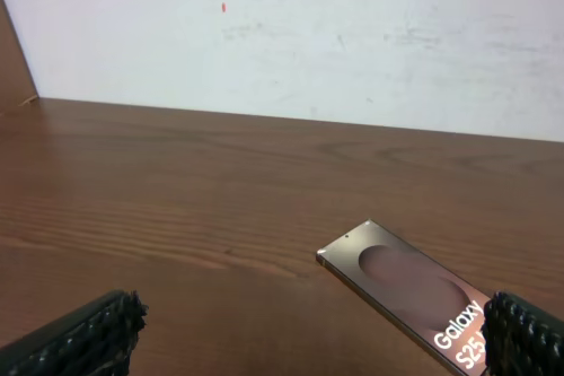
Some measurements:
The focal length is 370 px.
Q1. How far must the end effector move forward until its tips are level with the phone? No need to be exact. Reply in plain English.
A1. About 15 cm along the axis.

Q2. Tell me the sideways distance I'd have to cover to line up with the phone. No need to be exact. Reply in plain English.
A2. I'd say 9 cm to the right.

